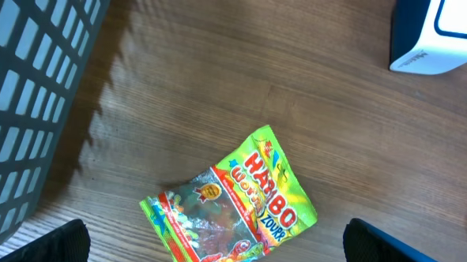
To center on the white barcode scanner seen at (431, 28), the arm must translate right.
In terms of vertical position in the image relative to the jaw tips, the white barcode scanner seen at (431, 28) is further up.
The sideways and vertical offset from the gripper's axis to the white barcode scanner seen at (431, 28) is 25 cm right and 6 cm up.
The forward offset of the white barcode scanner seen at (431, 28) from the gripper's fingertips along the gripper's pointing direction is 26 cm.
